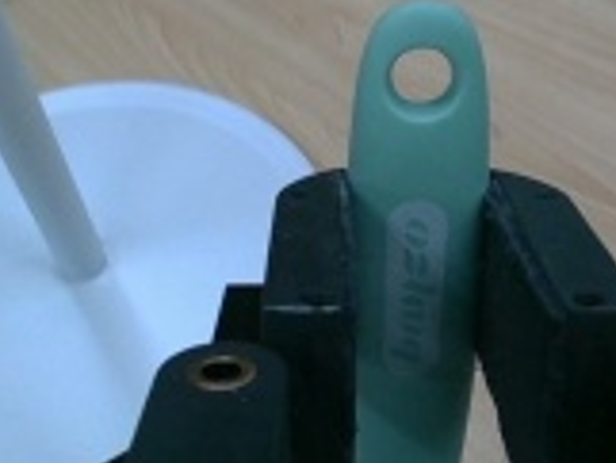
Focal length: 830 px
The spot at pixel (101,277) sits 34.2 centimeters from the camera.
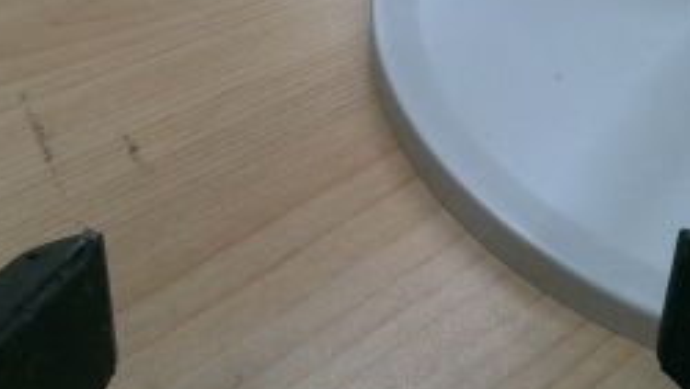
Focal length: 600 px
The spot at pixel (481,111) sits 15.6 centimeters from the camera.
